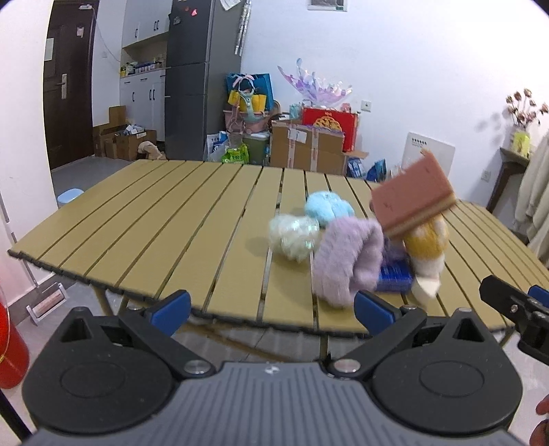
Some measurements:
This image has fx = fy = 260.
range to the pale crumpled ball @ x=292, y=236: 32.7 centimeters
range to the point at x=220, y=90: 204.6 centimeters
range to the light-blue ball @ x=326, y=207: 44.2 centimeters
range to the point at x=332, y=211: 44.0 centimeters
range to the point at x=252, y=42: 202.1 centimeters
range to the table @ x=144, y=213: 43.9 centimeters
